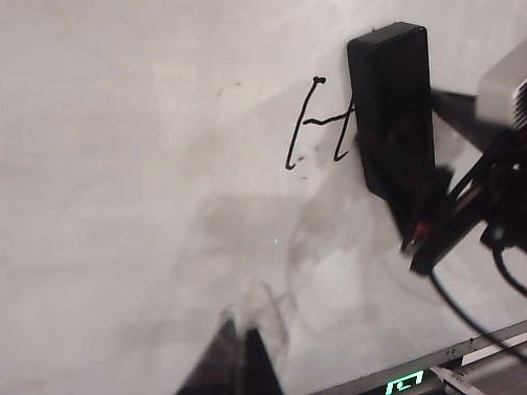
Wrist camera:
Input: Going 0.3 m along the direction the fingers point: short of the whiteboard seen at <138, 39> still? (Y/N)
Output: N
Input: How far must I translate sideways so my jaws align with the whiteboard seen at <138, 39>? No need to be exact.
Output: 7 cm left
